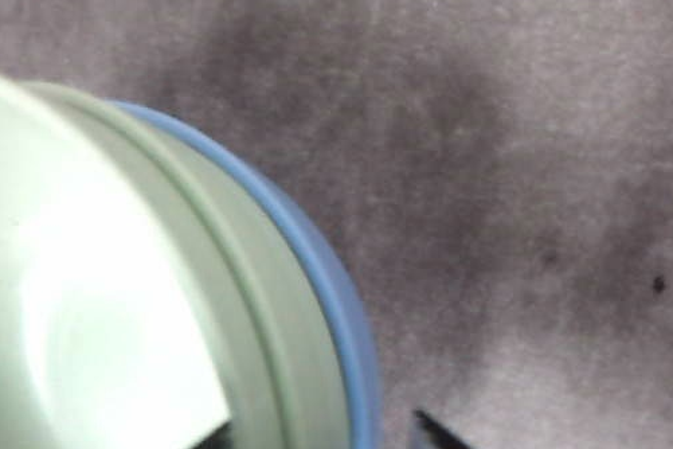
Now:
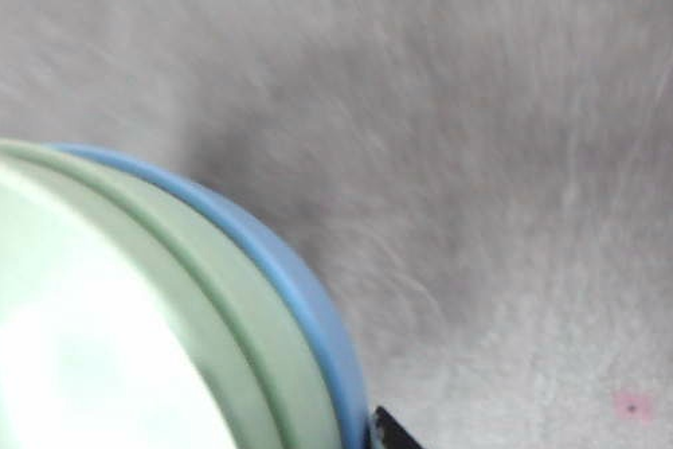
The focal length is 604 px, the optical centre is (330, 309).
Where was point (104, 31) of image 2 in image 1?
out of view
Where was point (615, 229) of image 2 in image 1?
out of view
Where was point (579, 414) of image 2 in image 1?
out of view
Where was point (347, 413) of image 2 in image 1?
moved
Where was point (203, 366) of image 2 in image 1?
moved
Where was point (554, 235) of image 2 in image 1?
out of view
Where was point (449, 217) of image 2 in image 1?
out of view
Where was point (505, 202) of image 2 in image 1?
out of view
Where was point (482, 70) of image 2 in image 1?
out of view
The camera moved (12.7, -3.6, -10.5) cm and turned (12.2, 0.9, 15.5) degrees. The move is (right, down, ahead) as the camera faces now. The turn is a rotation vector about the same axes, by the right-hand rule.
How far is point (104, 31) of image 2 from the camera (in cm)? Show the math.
In image 1: out of view, so can't triangulate
Depth by eye ≈ 25.5 cm
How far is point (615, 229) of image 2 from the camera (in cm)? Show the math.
In image 1: out of view, so can't triangulate
Depth by eye ≈ 18.8 cm
